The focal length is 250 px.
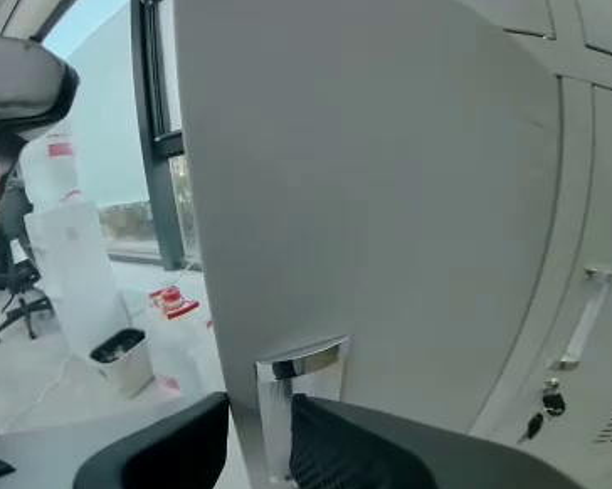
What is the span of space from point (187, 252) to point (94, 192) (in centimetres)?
91.9

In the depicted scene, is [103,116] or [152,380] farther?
[103,116]

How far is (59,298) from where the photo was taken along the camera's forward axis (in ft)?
2.74

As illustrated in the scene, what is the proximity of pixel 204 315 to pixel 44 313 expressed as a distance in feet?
6.32

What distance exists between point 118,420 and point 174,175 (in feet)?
3.98

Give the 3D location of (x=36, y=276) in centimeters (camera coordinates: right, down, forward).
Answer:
(-212.4, 21.1, 133.5)

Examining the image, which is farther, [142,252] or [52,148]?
[142,252]

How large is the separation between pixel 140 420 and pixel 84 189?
1.14 metres

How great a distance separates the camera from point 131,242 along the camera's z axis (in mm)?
1515

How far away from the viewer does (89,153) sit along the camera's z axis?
133.4 centimetres

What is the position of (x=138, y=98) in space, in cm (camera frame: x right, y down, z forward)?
(-79.2, -75.2, 100.9)

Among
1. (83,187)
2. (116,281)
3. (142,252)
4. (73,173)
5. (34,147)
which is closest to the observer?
(34,147)

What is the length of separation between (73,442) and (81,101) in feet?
6.64

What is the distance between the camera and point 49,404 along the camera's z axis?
666mm

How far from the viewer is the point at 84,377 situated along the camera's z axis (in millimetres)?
858

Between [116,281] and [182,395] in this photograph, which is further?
[116,281]

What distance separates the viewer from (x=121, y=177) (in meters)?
1.30

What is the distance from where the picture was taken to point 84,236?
893 mm

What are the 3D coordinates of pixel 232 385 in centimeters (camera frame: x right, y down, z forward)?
(-2.9, 5.9, 9.3)

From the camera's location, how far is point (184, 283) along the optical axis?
1148 mm

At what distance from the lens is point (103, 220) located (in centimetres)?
155.2

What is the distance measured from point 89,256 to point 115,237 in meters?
0.78

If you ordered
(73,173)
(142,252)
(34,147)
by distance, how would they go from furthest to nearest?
(142,252), (73,173), (34,147)
